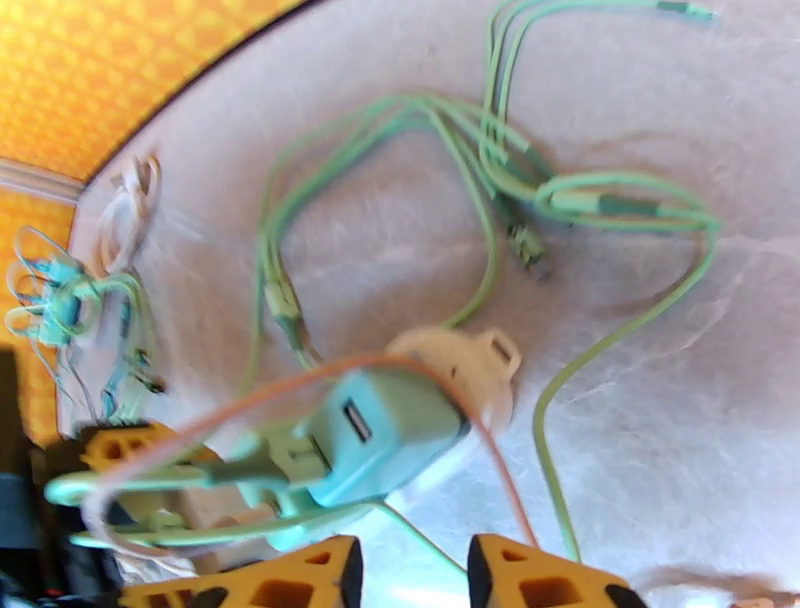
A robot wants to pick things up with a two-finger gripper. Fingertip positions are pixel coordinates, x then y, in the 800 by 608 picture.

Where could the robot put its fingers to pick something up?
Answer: [[503, 238], [592, 164]]

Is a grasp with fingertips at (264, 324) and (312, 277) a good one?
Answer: Yes

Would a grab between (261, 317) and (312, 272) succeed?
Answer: Yes

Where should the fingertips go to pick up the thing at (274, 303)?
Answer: [[264, 302], [300, 268]]

